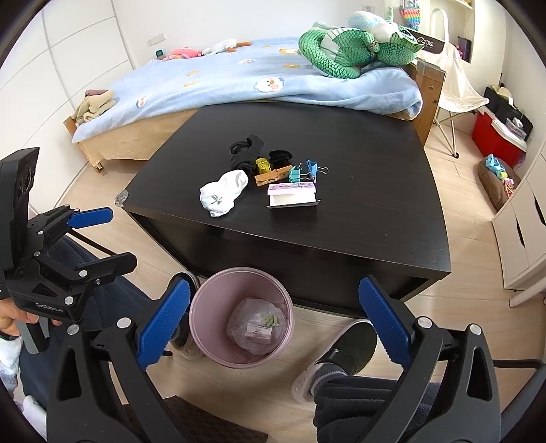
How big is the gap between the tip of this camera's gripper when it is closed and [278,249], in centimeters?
14.3

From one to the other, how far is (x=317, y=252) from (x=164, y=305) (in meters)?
0.198

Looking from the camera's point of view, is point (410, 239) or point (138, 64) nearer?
point (410, 239)

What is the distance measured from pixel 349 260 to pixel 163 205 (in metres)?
0.295

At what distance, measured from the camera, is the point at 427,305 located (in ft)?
1.605

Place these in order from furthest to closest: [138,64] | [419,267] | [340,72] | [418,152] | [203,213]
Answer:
1. [138,64]
2. [340,72]
3. [418,152]
4. [203,213]
5. [419,267]

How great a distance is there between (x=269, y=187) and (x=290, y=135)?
0.540ft

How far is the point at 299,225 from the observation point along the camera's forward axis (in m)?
0.265

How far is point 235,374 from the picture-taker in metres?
0.463

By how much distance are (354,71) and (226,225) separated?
0.576 m

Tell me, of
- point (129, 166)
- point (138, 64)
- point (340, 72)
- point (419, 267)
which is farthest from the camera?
point (138, 64)

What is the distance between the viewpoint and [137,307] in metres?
0.310

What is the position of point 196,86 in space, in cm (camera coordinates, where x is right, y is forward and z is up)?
(-25.6, 56.5, 45.3)

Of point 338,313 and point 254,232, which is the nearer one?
point 254,232

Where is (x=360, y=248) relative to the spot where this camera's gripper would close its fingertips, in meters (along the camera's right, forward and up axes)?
(0.104, 0.105, 0.003)

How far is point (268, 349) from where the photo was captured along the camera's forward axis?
1.540 feet

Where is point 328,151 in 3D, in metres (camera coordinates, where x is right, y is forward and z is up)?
(0.097, 0.347, 0.123)

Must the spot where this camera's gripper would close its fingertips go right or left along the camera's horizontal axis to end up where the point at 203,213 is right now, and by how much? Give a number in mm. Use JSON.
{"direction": "left", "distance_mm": 101}

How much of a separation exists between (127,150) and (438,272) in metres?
1.229

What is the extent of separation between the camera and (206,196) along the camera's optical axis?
27.2 centimetres

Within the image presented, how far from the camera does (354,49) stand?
1.336ft

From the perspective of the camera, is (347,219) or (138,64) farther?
(138,64)

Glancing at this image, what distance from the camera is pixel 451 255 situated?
57.1 centimetres

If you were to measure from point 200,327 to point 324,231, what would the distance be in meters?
0.333

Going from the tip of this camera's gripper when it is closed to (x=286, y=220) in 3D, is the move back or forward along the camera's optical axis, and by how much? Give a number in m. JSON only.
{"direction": "forward", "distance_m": 0.142}

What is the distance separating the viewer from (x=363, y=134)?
0.370 m

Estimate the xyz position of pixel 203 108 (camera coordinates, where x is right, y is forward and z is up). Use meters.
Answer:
(-0.207, 0.538, 0.335)
